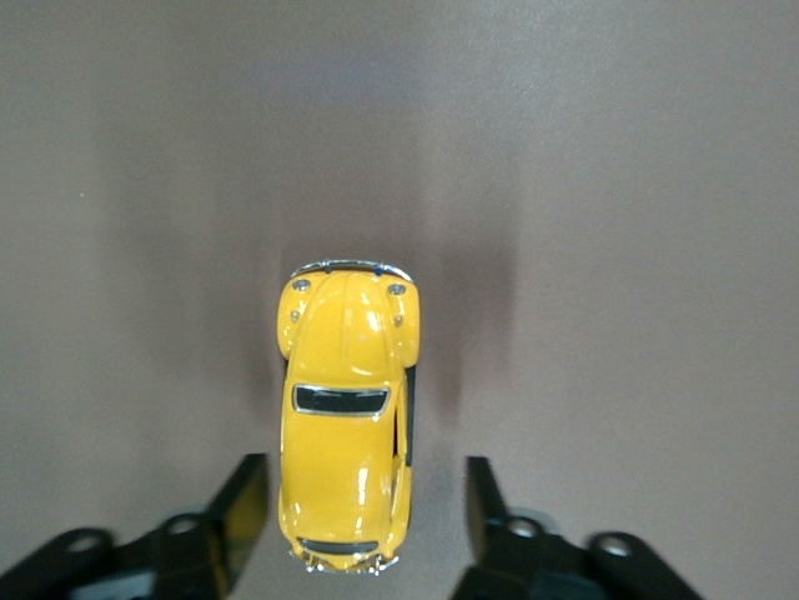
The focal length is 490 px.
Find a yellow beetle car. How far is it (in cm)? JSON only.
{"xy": [347, 313], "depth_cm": 14.2}
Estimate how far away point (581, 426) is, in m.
0.168
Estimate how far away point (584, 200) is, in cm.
15.8
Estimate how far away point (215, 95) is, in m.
0.154
